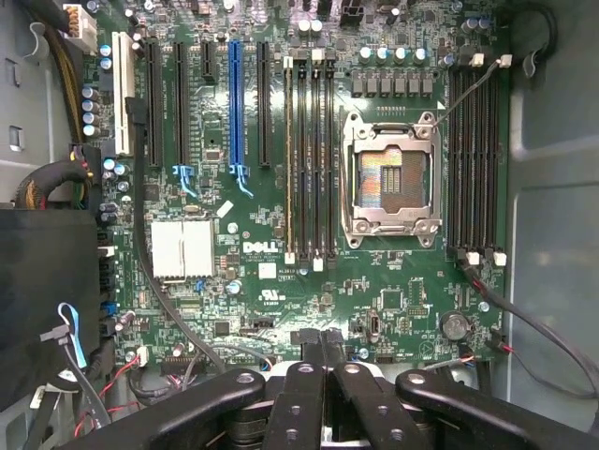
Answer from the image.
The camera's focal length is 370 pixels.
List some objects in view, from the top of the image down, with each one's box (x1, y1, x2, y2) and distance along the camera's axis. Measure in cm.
- green computer motherboard: [94, 0, 509, 364], 28.0 cm
- black cable: [125, 98, 226, 373], 25.8 cm
- white heat sink: [152, 221, 214, 278], 27.7 cm
- black cable: [63, 345, 111, 428], 19.0 cm
- black cable: [510, 351, 598, 400], 21.4 cm
- black cable: [475, 361, 492, 397], 30.9 cm
- black cable: [435, 366, 455, 382], 30.4 cm
- black cable: [127, 369, 175, 399], 29.0 cm
- black cable: [22, 392, 60, 450], 23.1 cm

